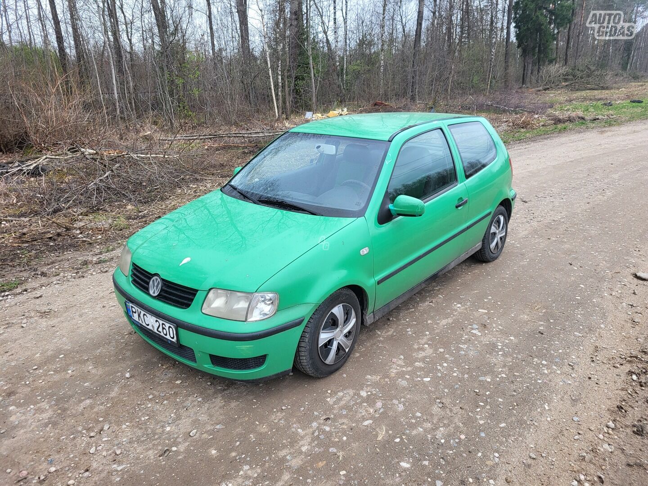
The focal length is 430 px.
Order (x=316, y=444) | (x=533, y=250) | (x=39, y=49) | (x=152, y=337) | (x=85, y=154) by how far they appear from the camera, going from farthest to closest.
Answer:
(x=39, y=49), (x=85, y=154), (x=533, y=250), (x=152, y=337), (x=316, y=444)

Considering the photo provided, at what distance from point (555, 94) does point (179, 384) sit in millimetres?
35052

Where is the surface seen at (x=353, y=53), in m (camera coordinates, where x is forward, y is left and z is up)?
(25.77, -1.76, 11.36)

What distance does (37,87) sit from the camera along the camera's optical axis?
887 cm

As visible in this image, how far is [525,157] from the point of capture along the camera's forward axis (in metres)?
10.0

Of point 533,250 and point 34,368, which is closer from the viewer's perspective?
point 34,368

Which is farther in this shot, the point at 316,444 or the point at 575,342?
the point at 575,342

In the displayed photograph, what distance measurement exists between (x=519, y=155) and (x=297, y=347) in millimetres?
9361

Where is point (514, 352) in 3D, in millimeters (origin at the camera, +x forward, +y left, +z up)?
(3275, -1447, -834)

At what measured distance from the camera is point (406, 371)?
10.1 ft

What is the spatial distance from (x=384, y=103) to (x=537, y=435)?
20795 mm

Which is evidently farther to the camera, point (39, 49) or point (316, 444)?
point (39, 49)

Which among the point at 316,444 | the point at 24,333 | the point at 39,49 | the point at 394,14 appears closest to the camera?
the point at 316,444

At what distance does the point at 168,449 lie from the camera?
8.07ft

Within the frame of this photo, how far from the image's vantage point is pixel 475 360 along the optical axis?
3.20 meters

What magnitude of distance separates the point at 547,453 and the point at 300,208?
7.19ft

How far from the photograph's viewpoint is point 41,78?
9141 mm

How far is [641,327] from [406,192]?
2.25 m

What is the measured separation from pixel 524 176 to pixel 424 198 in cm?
567

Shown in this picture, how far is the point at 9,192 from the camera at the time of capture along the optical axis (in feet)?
22.8

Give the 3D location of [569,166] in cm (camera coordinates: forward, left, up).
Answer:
(889, -507, 158)

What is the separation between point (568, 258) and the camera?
15.9 feet

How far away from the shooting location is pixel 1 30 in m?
11.8
